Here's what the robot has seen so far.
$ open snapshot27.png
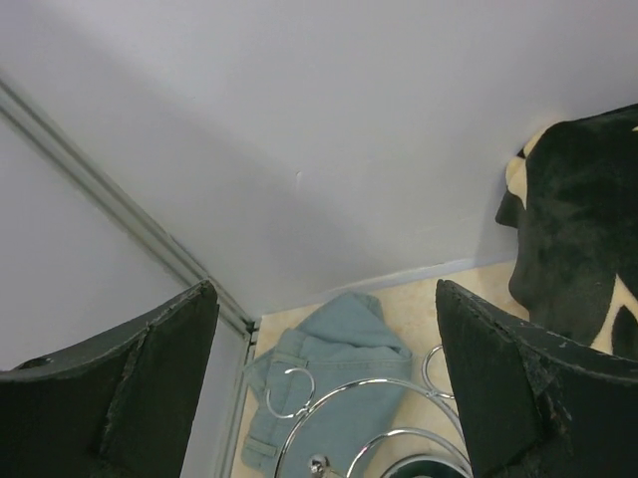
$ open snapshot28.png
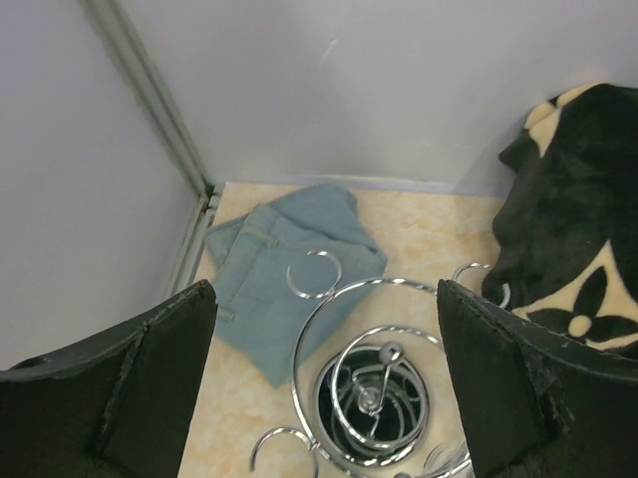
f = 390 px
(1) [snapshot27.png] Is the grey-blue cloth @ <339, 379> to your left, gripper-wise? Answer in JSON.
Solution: {"estimate": false}
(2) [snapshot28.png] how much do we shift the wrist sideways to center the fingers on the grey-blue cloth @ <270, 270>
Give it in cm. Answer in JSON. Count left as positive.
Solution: {"left_cm": 8.0}
